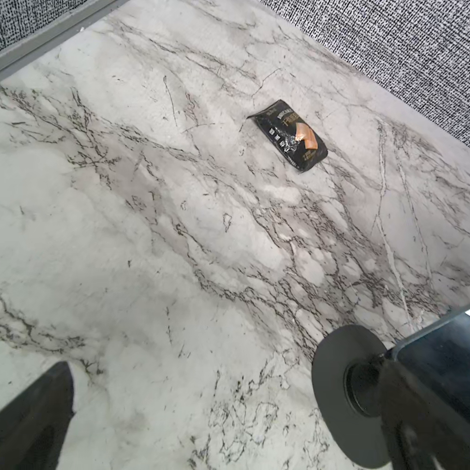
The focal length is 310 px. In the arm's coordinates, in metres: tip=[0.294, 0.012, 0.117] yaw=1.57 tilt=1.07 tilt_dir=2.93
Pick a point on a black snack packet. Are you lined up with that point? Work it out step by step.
Black snack packet: at (277, 121)
Spot straight below the gripper: (154, 391)
Offset right in the picture ≈ 0.092 m
Offset up in the picture ≈ 0.214 m
Picture right, in the arm's axes = (cos(yaw), sin(yaw)) = (cos(1.57), sin(1.57)) = (0.001, 1.000)
Picture up, in the arm's axes = (-sin(yaw), cos(yaw)) = (-1.000, 0.001)
Move = offset right * picture right + offset up * picture up = 0.092 * (0.001, 1.000) + 0.214 * (-1.000, 0.001) = (-0.214, 0.092) m
Target = tip + move = (0.294, 0.012) + (-0.214, 0.092) = (0.080, 0.104) m
Distance to move = sqrt((-0.214)^2 + 0.092^2) = 0.233 m
Lined up (within 0.02 m)? 0.233 >= 0.02, so no
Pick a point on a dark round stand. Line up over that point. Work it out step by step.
Dark round stand: at (348, 359)
Spot straight below the gripper: (154, 391)
Offset right in the picture ≈ 0.141 m
Offset up in the picture ≈ 0.020 m
Picture right, in the arm's axes = (cos(yaw), sin(yaw)) = (cos(1.57), sin(1.57)) = (0.001, 1.000)
Picture up, in the arm's axes = (-sin(yaw), cos(yaw)) = (-1.000, 0.001)
Move = offset right * picture right + offset up * picture up = 0.141 * (0.001, 1.000) + 0.020 * (-1.000, 0.001) = (-0.020, 0.141) m
Target = tip + move = (0.294, 0.012) + (-0.020, 0.141) = (0.274, 0.153) m
Distance to move = sqrt((-0.020)^2 + 0.141^2) = 0.142 m
Lined up to begin with (within 0.02 m)? 0.142 >= 0.02, so no
